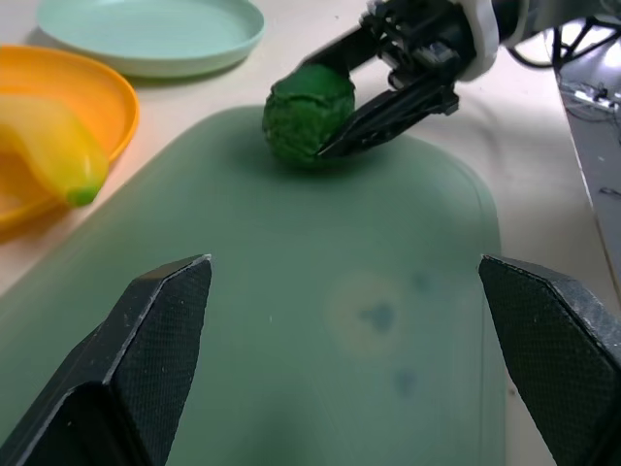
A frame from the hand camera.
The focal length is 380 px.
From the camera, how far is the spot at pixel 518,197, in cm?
25.9
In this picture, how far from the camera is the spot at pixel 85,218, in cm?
20.4
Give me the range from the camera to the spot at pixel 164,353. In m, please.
0.072
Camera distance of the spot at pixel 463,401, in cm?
15.7
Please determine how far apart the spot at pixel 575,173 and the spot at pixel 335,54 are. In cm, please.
20.4
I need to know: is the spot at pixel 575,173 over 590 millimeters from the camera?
No.
